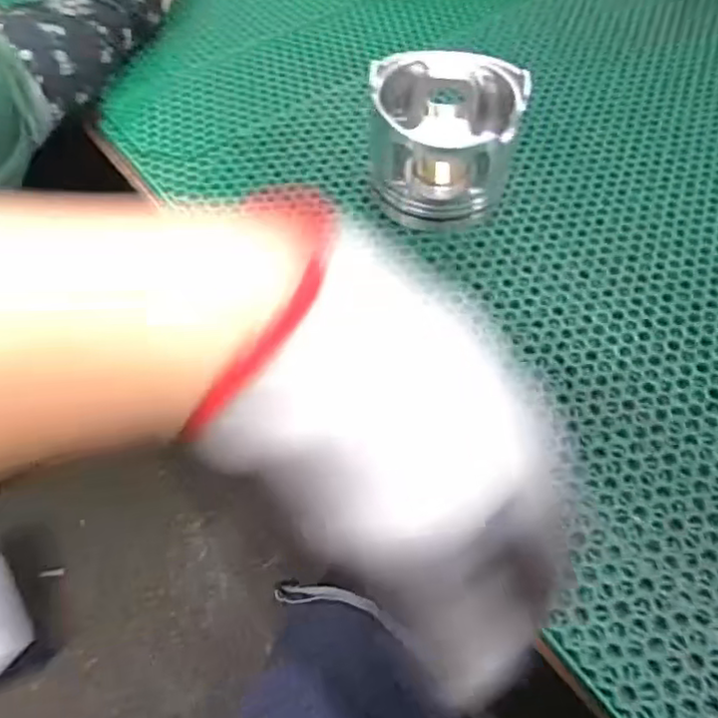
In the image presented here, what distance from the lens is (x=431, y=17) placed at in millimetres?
676

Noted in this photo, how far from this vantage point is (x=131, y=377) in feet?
0.396

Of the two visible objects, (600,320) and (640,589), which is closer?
(640,589)

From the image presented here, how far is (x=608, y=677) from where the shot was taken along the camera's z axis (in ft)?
1.110

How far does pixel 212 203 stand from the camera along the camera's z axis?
0.535m

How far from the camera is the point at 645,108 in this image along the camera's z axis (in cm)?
59.9

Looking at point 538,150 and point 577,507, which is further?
point 538,150

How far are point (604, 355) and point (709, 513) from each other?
12.0 centimetres

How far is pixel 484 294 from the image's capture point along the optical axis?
47.8cm

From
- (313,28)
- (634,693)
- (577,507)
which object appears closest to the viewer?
(634,693)

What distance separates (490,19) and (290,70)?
0.724ft

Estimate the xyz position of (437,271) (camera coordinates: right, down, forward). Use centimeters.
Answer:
(6.0, -6.7, 49.0)

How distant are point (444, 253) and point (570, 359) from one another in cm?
12.7

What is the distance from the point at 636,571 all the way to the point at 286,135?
0.447m

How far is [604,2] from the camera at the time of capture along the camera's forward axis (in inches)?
27.26

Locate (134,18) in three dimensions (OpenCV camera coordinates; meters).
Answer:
(-0.210, -0.319, 0.597)

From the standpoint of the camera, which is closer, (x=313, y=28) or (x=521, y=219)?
(x=521, y=219)

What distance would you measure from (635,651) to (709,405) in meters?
0.170

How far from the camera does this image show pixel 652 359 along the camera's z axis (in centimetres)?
44.7

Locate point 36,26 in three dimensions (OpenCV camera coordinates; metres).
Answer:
(-0.272, -0.280, 0.538)

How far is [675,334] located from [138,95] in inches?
20.35

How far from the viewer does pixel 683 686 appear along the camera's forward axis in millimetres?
337

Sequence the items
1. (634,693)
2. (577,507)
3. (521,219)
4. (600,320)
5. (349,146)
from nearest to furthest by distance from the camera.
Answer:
(634,693), (577,507), (600,320), (521,219), (349,146)
